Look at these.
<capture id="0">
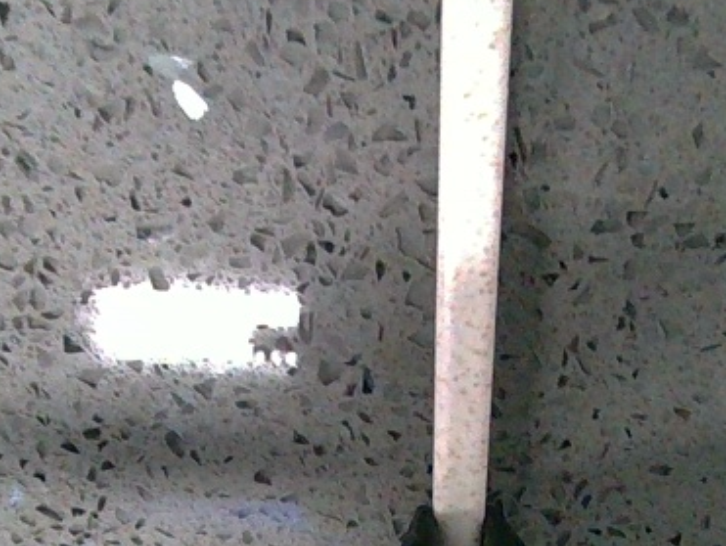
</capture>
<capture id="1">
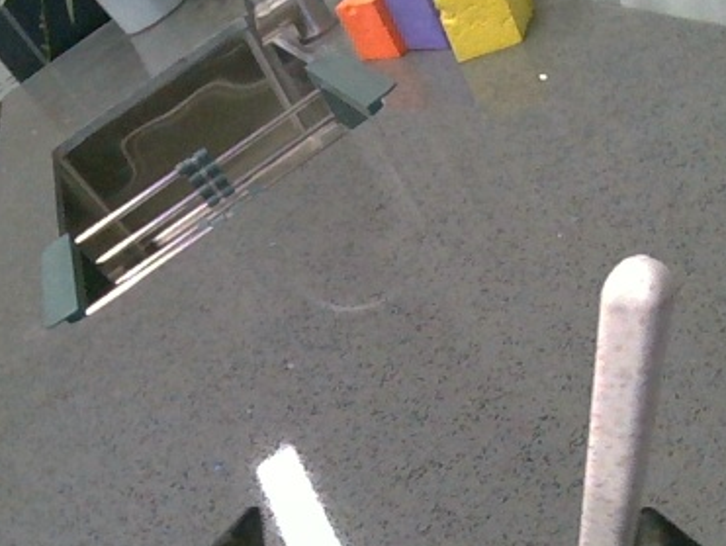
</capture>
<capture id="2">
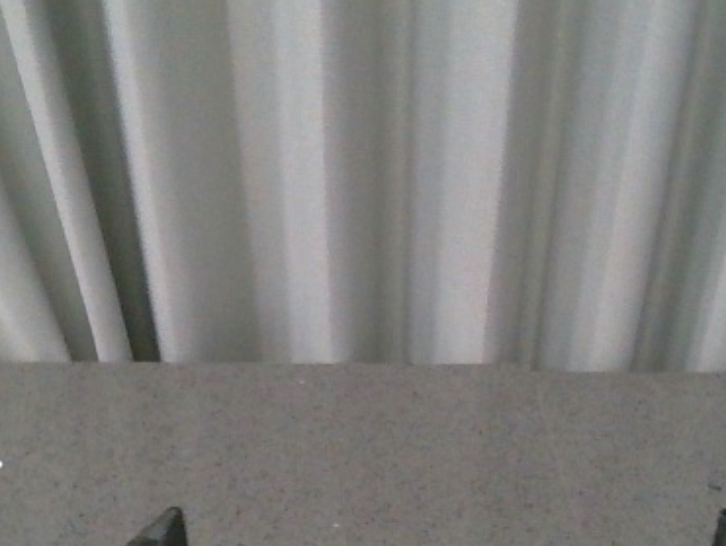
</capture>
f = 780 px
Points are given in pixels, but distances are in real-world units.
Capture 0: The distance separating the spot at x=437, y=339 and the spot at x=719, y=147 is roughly four centimetres.
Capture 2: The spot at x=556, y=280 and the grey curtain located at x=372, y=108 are twenty-two centimetres apart.
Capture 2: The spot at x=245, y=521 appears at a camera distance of forty-nine centimetres.
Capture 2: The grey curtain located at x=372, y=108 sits sixty-three centimetres from the camera.
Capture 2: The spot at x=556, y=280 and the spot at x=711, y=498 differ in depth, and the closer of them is the spot at x=711, y=498.
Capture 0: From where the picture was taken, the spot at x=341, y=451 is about ten centimetres away.
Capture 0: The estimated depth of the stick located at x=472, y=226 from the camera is nine centimetres.
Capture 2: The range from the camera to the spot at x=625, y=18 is fifty-seven centimetres.
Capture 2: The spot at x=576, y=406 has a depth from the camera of sixty-one centimetres.
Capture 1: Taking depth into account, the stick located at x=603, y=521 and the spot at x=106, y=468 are forty-seven centimetres apart.
